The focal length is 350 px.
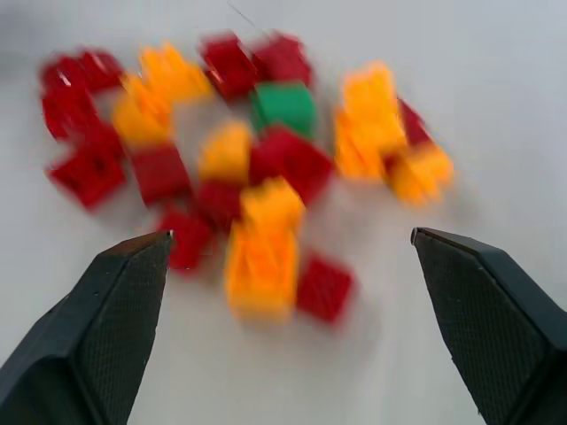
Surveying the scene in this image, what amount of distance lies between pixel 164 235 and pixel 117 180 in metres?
0.13

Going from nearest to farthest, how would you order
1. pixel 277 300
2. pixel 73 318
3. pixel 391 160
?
pixel 73 318, pixel 277 300, pixel 391 160

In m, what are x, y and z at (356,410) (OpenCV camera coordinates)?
(0.036, 0.092, 0.161)

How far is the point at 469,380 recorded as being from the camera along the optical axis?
7.4 cm

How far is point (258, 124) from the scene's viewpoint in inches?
9.38

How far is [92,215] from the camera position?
0.21 m

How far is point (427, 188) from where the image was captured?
0.693 ft

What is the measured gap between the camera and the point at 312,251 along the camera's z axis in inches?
7.98

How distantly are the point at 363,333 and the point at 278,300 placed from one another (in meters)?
0.05

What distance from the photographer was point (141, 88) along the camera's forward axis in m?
0.23

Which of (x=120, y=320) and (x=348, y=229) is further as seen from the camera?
(x=348, y=229)

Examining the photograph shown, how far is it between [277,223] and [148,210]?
3.56 inches

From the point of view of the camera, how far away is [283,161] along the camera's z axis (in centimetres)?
20.1

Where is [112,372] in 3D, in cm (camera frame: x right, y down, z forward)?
(-3.1, 3.0, 6.4)

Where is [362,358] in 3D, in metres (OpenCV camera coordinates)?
(0.042, 0.073, 0.173)

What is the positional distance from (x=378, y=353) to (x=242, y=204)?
0.341 feet

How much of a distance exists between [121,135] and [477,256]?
0.694 ft

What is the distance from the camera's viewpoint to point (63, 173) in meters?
0.20

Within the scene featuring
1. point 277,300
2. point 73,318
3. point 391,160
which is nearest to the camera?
point 73,318

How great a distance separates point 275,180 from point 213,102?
102 millimetres

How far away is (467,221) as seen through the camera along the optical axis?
22.3 centimetres

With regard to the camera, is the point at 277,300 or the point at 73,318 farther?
the point at 277,300

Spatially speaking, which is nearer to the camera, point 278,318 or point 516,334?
point 516,334
